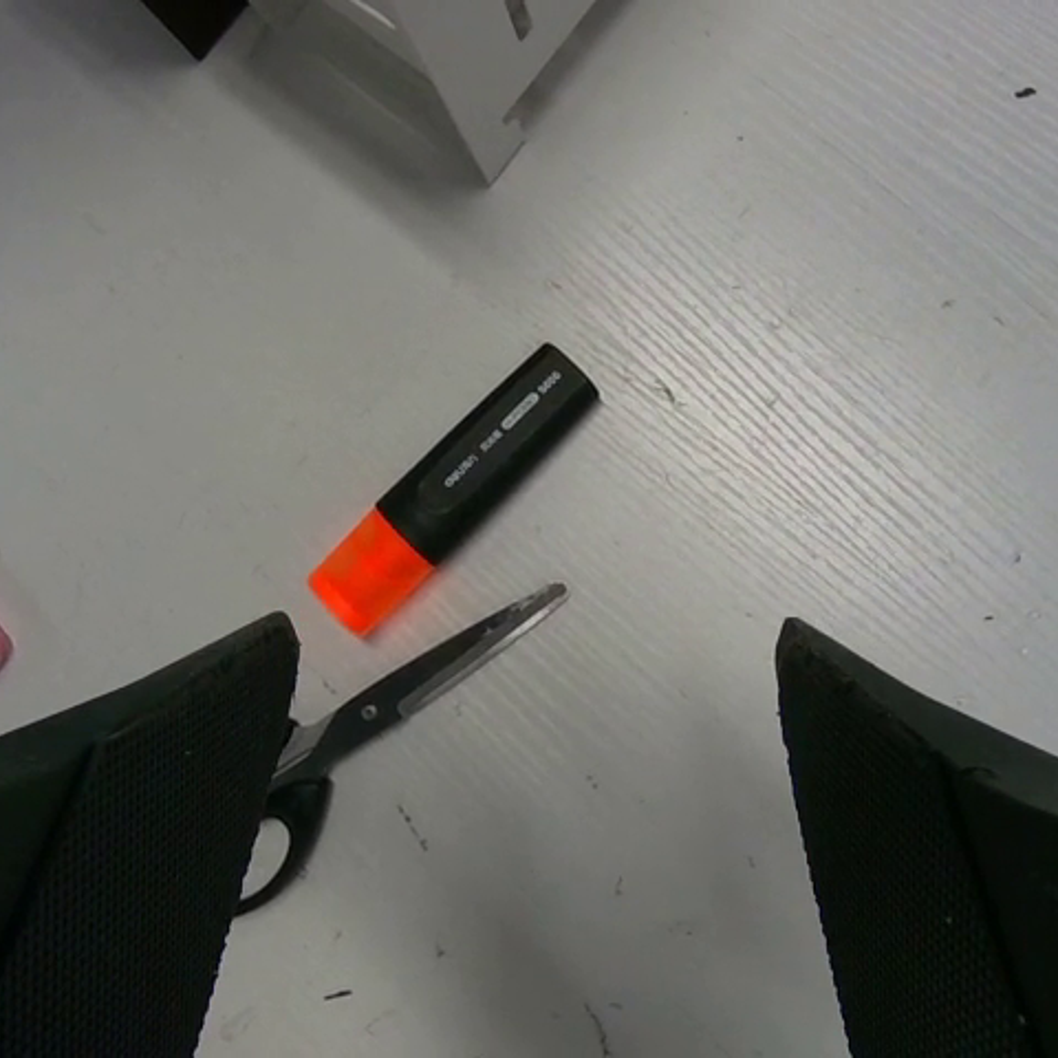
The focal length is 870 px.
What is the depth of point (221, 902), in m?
0.120
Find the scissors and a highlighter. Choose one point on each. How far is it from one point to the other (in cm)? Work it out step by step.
Scissors: at (300, 787), depth ≈ 26.7 cm
Highlighter: at (448, 494), depth ≈ 25.6 cm
Gap across the image ≈ 10.2 cm
Depth gap = 26.7 - 25.6 = 1.1 cm
Straight-line distance = √(gap across the image² + depth gap²) = √(10.2² + 1.1²) = 10.3 cm
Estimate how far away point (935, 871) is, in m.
0.085
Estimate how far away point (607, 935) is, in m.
0.252
